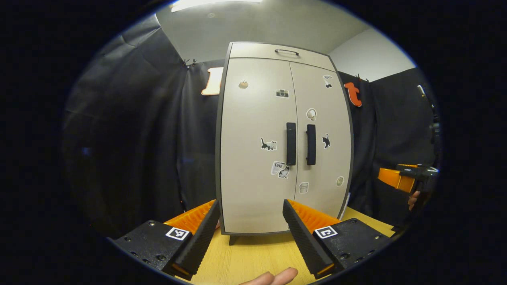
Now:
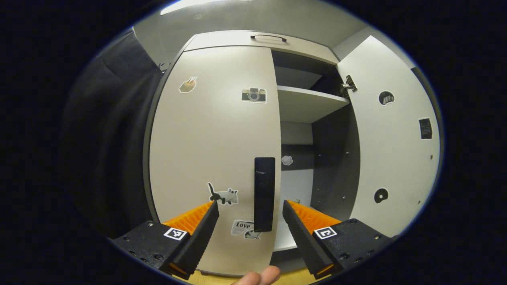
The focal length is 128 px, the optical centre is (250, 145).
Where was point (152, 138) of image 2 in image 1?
[223, 113]
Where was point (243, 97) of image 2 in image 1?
[277, 95]
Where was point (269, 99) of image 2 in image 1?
[290, 96]
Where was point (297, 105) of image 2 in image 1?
hidden
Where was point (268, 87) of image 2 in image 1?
[289, 89]
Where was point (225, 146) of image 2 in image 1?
[270, 119]
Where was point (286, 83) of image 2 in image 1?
hidden
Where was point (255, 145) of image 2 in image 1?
[284, 119]
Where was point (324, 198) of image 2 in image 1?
hidden
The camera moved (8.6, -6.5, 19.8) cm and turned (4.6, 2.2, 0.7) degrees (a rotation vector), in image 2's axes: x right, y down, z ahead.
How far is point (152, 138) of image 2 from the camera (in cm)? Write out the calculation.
In image 1: (223, 113)
Lens distortion: too large to triangulate
Depth: about 19.4 cm
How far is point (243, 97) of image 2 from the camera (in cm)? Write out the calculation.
In image 1: (277, 95)
Lens distortion: too large to triangulate
Depth: about 21.8 cm
